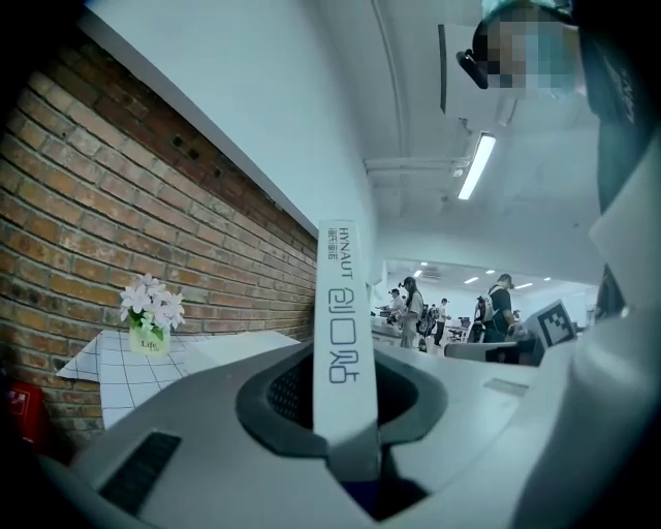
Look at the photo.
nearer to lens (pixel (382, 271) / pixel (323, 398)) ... pixel (323, 398)
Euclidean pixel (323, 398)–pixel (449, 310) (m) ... 5.71
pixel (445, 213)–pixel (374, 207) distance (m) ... 1.83
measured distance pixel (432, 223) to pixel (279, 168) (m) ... 3.59
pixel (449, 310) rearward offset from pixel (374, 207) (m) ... 1.28
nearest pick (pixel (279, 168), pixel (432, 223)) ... pixel (279, 168)
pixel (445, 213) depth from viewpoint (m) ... 3.09
